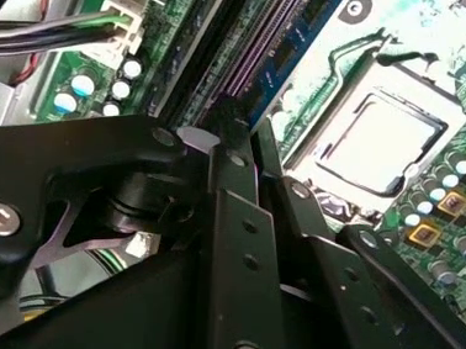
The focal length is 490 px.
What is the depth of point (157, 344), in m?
0.07
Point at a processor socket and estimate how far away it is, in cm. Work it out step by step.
Pixel: (390, 122)
Endpoints: (337, 196), (422, 78)
Apparent size = √((422 - 337)² + (196 - 78)²) = 145 px
Physical size ≈ 5.4 cm
Depth = focal length × physical size / apparent size = 490 × 5.4 / 145 = 18.2 cm
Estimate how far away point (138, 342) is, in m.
0.07
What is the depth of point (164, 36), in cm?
16.7
